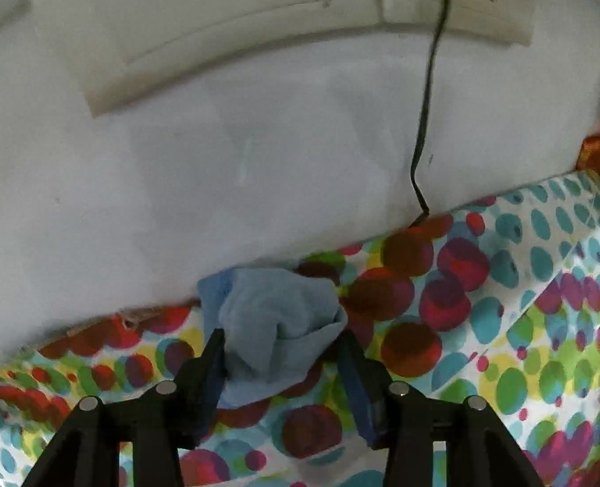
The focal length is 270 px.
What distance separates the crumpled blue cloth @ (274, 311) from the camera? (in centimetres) That's 10.5 centimetres.
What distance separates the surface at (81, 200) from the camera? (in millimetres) It's about 74 millimetres away.
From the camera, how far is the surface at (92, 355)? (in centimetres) I'd estimate 12.1 centimetres.
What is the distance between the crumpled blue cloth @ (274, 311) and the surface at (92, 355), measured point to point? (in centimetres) My estimate is 12.5 centimetres.
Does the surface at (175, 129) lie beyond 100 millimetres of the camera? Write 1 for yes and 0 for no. 0
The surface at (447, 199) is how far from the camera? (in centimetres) 14.0 centimetres or so.
